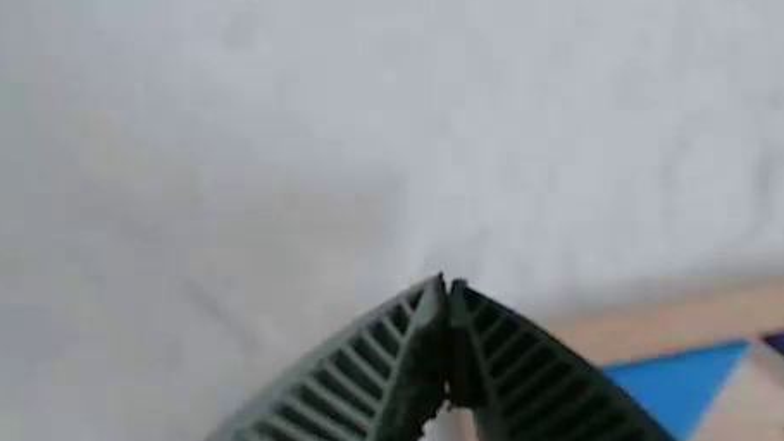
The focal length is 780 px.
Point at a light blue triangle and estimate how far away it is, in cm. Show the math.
Pixel: (674, 388)
Edge pixels: (675, 355), (691, 433)
Apparent span = sqrt((691 - 675)^2 + (433 - 355)^2) = 80 px
Real span: about 1.4 cm
Depth = focal length * real span / apparent span = 780 * 1.4 / 80 = 13.7 cm
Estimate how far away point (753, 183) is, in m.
0.160
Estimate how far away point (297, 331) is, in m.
0.151
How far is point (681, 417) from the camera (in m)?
0.146
